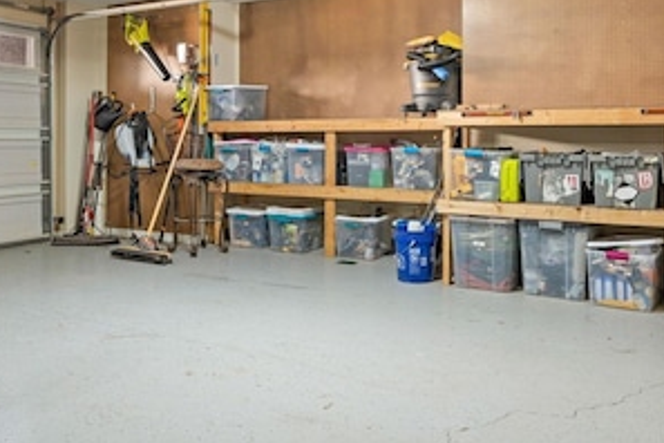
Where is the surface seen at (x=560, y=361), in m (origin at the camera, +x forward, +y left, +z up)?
(3.18, -1.04, -0.62)

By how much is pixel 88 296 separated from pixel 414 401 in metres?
2.52

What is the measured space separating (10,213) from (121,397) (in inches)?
170

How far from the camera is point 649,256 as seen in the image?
410 centimetres

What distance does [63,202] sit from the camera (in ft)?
22.5

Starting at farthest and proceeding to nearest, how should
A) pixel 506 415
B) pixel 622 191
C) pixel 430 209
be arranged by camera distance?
pixel 430 209 > pixel 622 191 > pixel 506 415

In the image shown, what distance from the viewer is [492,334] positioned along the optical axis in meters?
3.59

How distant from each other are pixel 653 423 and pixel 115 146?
19.5ft

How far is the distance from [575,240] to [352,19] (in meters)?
2.92

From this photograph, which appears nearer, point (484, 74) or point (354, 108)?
point (484, 74)

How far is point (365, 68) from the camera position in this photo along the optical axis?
5957 mm

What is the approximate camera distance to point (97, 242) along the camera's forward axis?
6.38 meters

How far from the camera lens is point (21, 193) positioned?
6301 millimetres

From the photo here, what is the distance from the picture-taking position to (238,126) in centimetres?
618

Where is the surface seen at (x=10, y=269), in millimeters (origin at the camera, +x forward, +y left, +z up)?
(5155, 2587, -369)

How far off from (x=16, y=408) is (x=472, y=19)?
401cm

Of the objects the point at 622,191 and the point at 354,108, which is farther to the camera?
the point at 354,108

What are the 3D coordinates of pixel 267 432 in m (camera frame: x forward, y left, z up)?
(2.38, 0.23, -0.72)

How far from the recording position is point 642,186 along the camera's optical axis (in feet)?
13.7

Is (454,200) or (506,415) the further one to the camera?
(454,200)

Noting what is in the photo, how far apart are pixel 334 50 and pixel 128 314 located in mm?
3355

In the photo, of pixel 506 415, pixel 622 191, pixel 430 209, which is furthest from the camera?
pixel 430 209

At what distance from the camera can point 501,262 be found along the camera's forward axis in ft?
15.0
